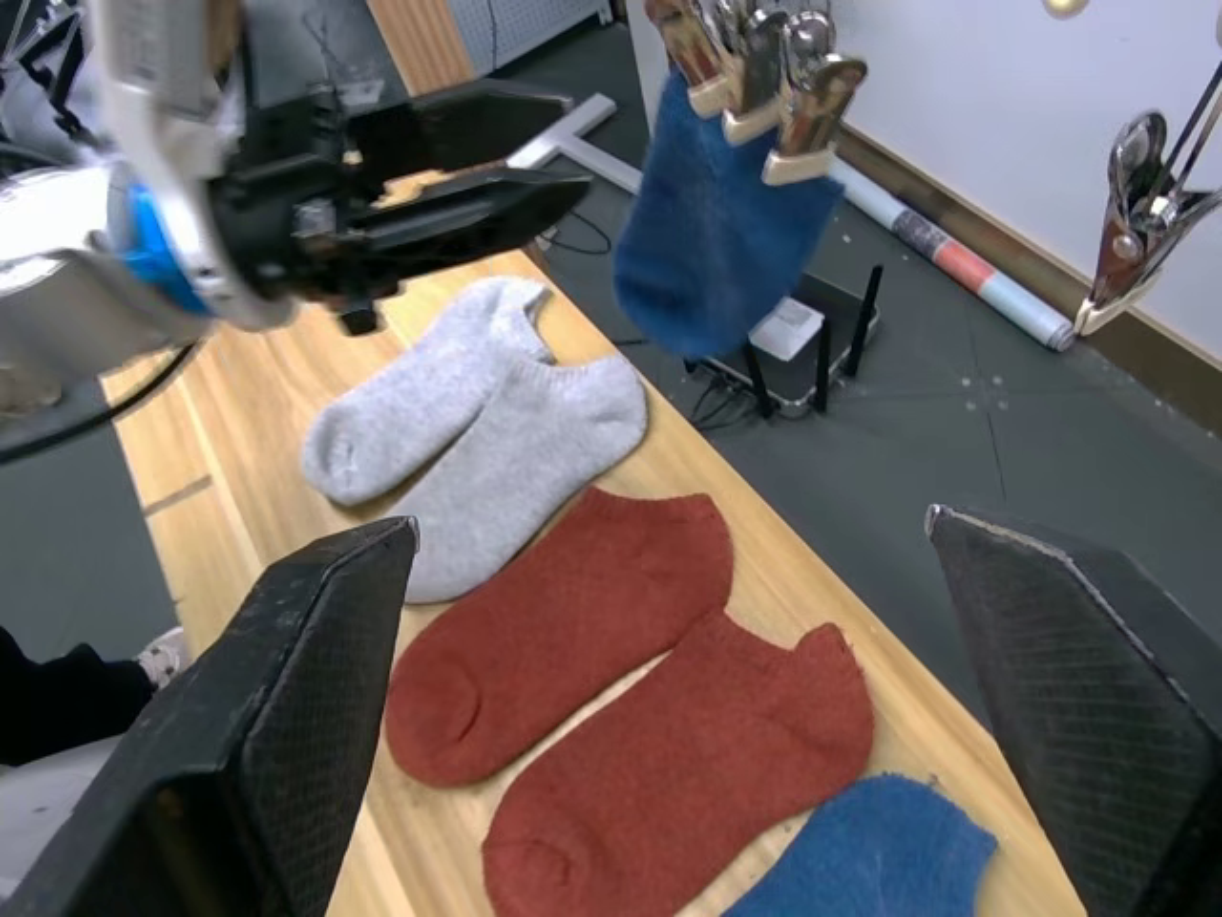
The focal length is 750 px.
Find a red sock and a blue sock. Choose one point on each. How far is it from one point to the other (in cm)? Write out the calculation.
Red sock: at (625, 572), depth ≈ 38.9 cm
Blue sock: at (888, 849), depth ≈ 30.0 cm
Difference in the image plane ≈ 14.4 cm
Depth difference = 38.9 - 30.0 = 8.9 cm
Distance = √(difference in the image plane² + depth difference²) = √(14.4² + 8.9²) = 16.9 cm
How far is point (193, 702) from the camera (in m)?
0.062
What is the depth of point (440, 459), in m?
0.444
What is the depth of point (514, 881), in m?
0.316
